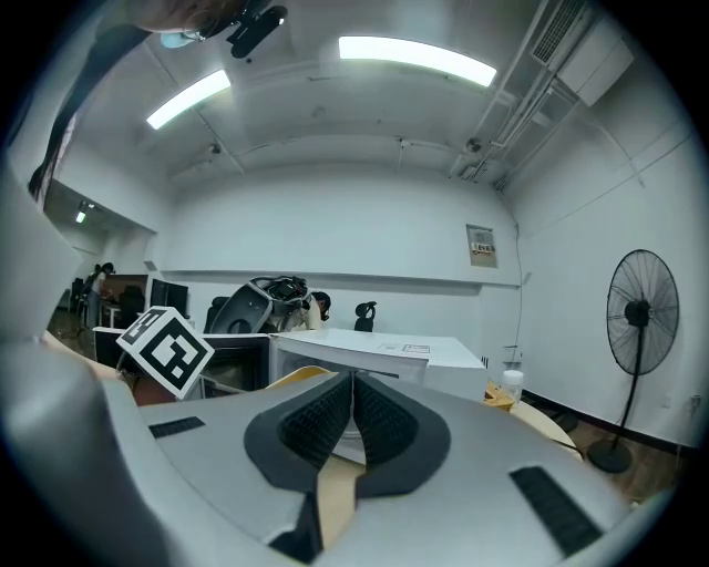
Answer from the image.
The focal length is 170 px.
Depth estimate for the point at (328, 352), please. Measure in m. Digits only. 0.286
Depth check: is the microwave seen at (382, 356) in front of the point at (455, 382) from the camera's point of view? No.
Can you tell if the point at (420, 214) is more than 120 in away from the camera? No.
